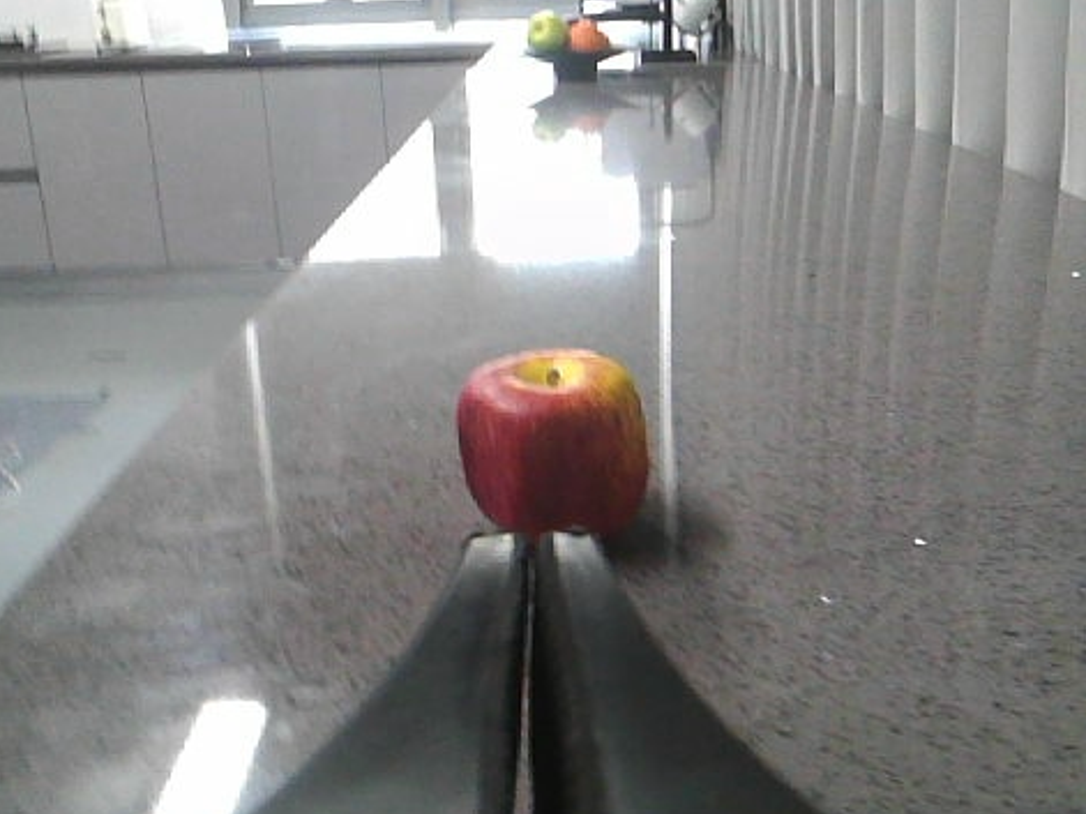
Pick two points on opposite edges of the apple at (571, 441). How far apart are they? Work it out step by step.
True size ≈ 6.8 cm
Edge pixels: (459, 441), (646, 441)
Apparent size = 646 − 459 = 187 px
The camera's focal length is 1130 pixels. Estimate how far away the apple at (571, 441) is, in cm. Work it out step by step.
Depth = focal length × true size / apparent size = 1130 × 6.8 / 187 = 41.1 cm
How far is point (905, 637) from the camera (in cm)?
35.7
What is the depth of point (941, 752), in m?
0.304
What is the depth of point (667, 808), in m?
0.073
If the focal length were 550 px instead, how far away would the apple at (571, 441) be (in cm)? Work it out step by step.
Depth = focal length × true size / apparent size = 550 × 6.8 / 187 = 20.0 cm
